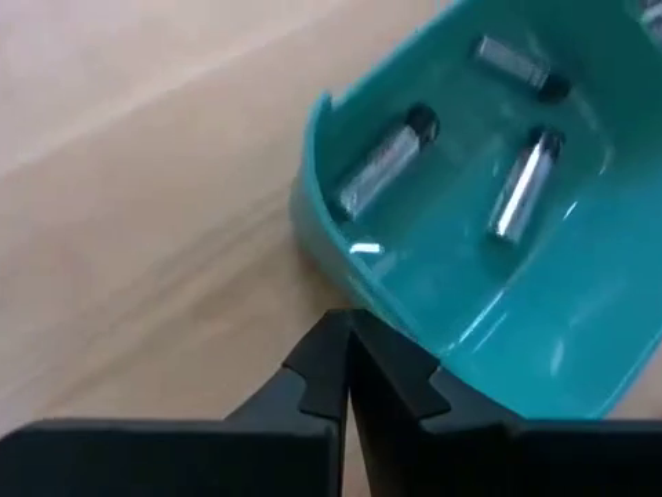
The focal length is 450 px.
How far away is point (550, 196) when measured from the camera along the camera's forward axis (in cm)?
19.0

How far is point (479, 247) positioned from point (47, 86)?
16.2cm

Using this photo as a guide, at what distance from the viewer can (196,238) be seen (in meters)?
0.148

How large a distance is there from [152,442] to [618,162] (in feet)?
0.722

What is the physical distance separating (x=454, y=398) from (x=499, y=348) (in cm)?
11.0

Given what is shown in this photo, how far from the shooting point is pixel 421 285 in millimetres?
167

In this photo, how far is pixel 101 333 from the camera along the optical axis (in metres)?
0.136

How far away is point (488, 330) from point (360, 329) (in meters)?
0.097

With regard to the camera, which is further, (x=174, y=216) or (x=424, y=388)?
(x=174, y=216)

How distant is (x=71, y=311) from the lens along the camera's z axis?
134 mm

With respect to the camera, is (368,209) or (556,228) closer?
(368,209)

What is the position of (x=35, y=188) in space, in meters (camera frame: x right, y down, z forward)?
(-0.092, -0.019, 0.135)

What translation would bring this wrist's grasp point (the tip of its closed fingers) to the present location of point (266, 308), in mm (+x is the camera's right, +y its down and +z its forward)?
(-27, 0, 43)

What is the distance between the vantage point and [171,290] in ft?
0.472

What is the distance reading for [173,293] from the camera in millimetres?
144

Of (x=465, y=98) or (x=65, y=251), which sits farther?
(x=465, y=98)

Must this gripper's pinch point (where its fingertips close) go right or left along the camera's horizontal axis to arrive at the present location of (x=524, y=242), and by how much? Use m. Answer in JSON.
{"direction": "right", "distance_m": 0.073}

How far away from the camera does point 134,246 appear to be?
0.142m

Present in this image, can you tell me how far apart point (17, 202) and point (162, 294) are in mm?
52

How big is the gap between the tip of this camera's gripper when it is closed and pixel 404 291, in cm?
5.9

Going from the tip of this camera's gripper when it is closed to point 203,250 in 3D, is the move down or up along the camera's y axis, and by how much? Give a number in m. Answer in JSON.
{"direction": "up", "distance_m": 0.019}

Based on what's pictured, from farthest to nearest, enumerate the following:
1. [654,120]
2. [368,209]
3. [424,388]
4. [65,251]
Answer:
[654,120], [368,209], [65,251], [424,388]

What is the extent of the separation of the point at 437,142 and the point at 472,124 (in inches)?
0.71

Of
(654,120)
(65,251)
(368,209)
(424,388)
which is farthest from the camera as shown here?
(654,120)

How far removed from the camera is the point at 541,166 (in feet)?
0.597

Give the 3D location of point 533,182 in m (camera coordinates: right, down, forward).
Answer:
(0.080, -0.026, 0.180)

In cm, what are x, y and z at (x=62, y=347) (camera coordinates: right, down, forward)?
(-8.2, 3.0, 13.2)
